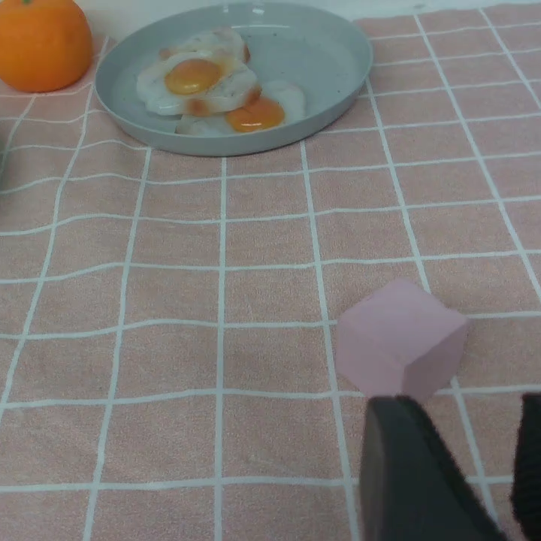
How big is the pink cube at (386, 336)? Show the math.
Physical size ≈ 5.0 cm
Edges: (346, 311), (450, 378)
Apparent size = sqrt((450 - 346)^2 + (378 - 311)^2) = 124 px
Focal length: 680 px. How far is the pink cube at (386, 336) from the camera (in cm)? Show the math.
Distance = focal length * physical size / apparent size = 680 * 5.0 / 124 = 27.4 cm
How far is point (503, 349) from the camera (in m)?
0.287
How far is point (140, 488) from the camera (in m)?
0.261
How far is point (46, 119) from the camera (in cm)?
47.2
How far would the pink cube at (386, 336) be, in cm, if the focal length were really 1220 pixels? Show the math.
Distance = focal length * physical size / apparent size = 1220 * 5.0 / 124 = 49.2 cm
